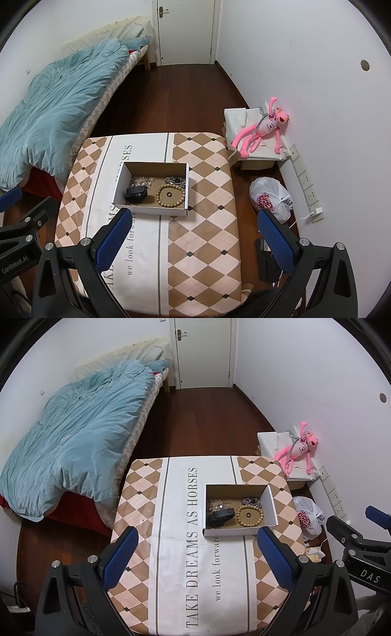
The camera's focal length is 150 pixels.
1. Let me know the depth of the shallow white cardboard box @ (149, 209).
approximately 0.33 metres
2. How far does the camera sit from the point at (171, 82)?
approximately 1.62 metres
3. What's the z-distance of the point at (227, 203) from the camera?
approximately 0.39 metres
